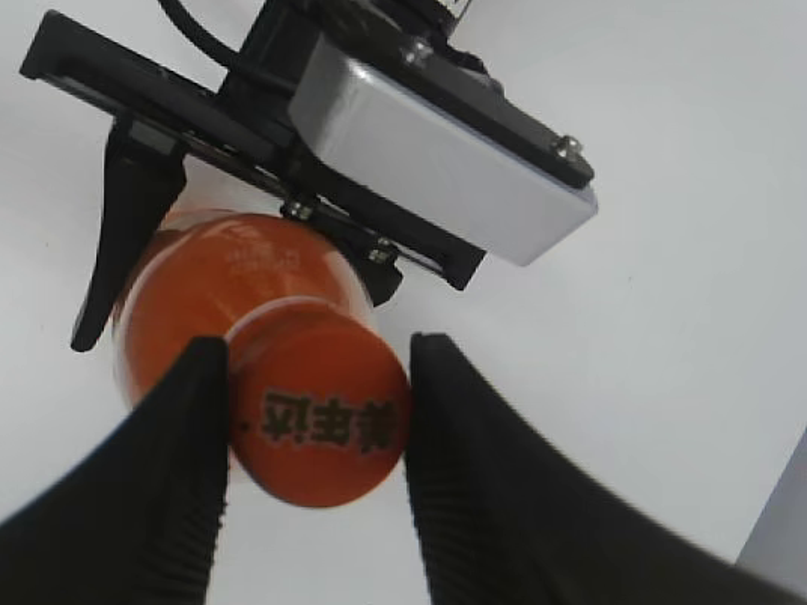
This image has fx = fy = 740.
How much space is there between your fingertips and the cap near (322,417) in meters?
0.012m.

